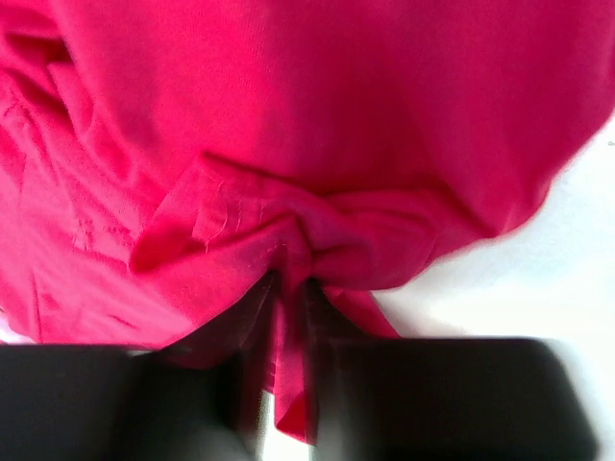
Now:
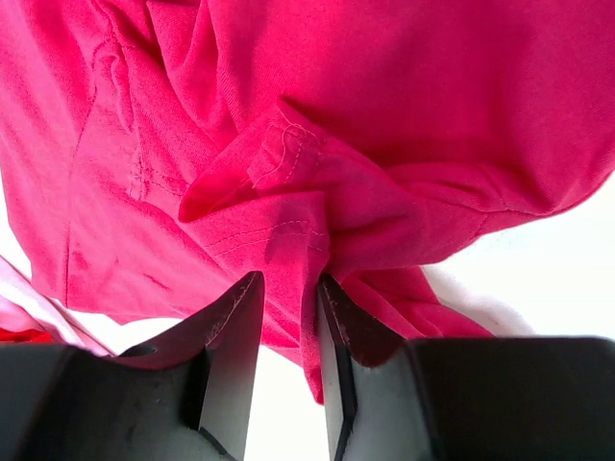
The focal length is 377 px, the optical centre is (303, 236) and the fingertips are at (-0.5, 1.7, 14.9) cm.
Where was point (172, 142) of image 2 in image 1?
[102, 196]
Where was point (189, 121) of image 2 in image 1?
[112, 178]
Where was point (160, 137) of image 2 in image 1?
[90, 192]
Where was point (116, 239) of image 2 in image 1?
[76, 283]
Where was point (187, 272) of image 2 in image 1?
[149, 312]
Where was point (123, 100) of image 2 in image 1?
[43, 161]
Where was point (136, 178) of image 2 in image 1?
[78, 230]
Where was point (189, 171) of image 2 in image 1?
[128, 220]
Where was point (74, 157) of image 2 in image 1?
[19, 209]
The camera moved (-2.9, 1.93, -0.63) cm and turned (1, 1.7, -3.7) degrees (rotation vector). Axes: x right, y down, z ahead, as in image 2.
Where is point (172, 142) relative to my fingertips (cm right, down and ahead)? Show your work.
Match in image 1: (102, 196)
Lens distortion: small
With the camera's turn undone = (102, 196) rotated by (-1, -1.7, 3.7) degrees = (91, 189)
Shift in x = 91 - 172 = -81 px
Pixels from centre = 91 - 303 = -212 px
Depth = (focal length * move right - pixels from centre * move ahead) / shift = (377 * (-2.9) - (-212) * (-0.63)) / (-81) = (-1093.3 - 133.56) / (-81) = -1226.86 / (-81) = 15.1 cm
Right of the camera = (x - centre x) * depth / focal length = (172 - 303) * 15.1 / 377 = -5.2 cm
Down from the camera = (y - centre y) * depth / focal length = (142 - 236) * 15.1 / 377 = -3.8 cm
Offset = (right, down, depth) - fingertips = (-5.2, -3.8, 15.1) - (-0.5, 1.7, 14.9) = (-4.7, -5.5, 0.2) cm
Would closing now pinch that exact spot? no
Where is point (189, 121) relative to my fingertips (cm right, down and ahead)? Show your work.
Match in image 1: (112, 178)
Lens distortion: small
With the camera's turn undone = (112, 178) rotated by (-1, -1.7, 3.7) degrees = (102, 171)
Shift in x = 102 - 189 = -87 px
Pixels from centre = 102 - 303 = -201 px
Depth = (focal length * move right - pixels from centre * move ahead) / shift = (377 * (-2.9) - (-201) * (-0.63)) / (-87) = (-1093.3 - 126.63) / (-87) = -1219.93 / (-87) = 14.0 cm
Right of the camera = (x - centre x) * depth / focal length = (189 - 303) * 14.0 / 377 = -4.2 cm
Down from the camera = (y - centre y) * depth / focal length = (121 - 236) * 14.0 / 377 = -4.3 cm
Offset = (right, down, depth) - fingertips = (-4.2, -4.3, 14.0) - (-0.5, 1.7, 14.9) = (-3.7, -6.0, -0.9) cm
Would closing now pinch that exact spot? no
